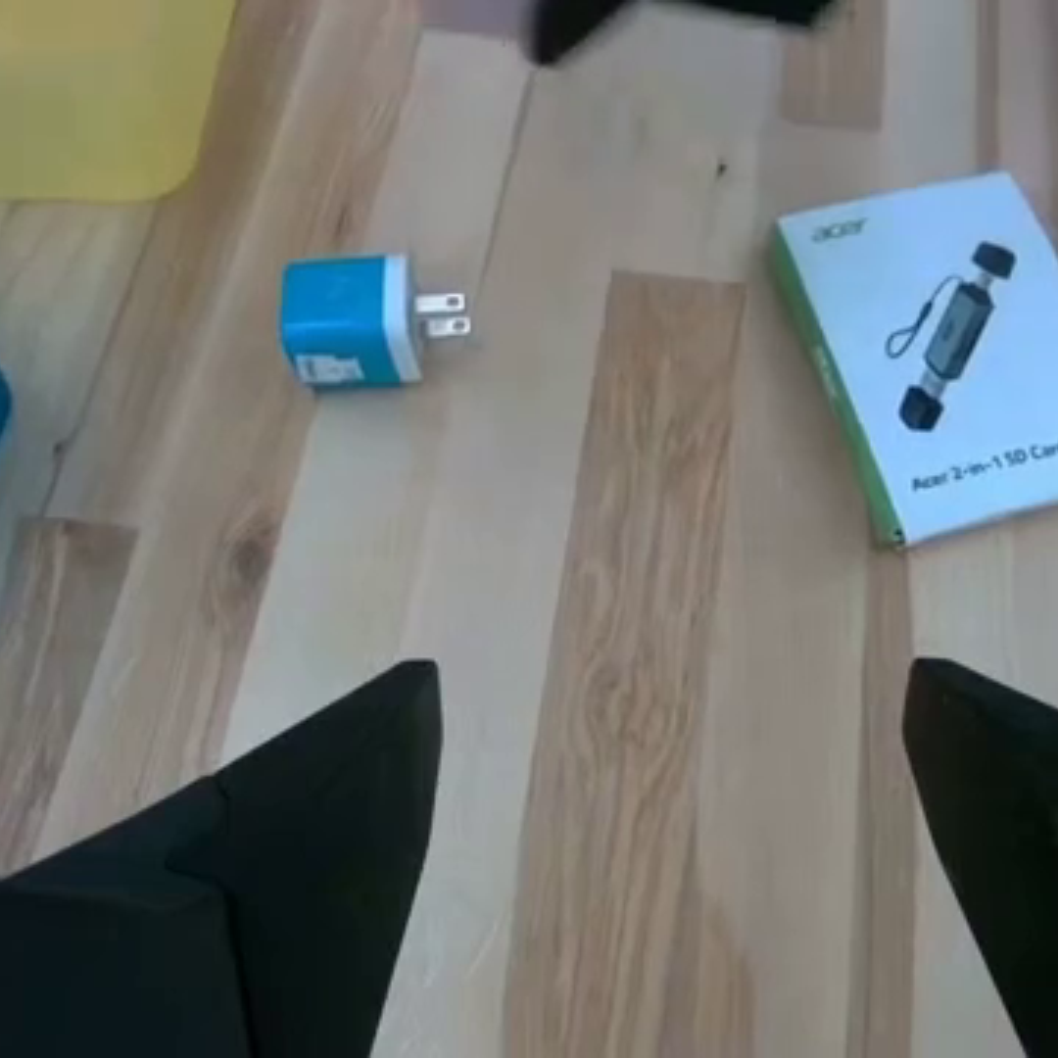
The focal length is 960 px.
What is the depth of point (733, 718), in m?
0.273
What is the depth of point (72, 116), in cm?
30.3
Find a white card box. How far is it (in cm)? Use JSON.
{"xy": [962, 351], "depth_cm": 29.9}
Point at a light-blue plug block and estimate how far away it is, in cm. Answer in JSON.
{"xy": [348, 318], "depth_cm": 28.4}
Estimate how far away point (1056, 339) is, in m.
0.301
